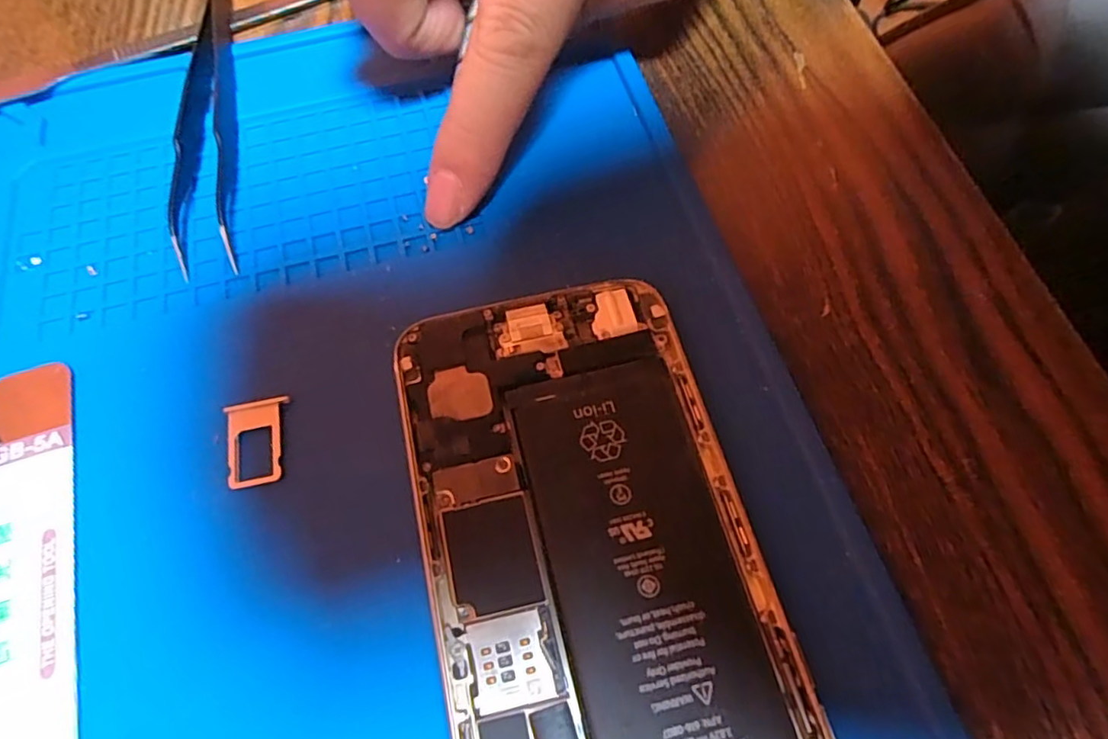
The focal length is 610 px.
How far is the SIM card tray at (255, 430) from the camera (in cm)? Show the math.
Edges: (256, 400), (256, 488)
Physical span ≈ 2.0 cm
Span in pixels = 488 - 400 = 88 px
Depth = focal length × physical span / span in pixels = 610 × 2.0 / 88 = 13.9 cm
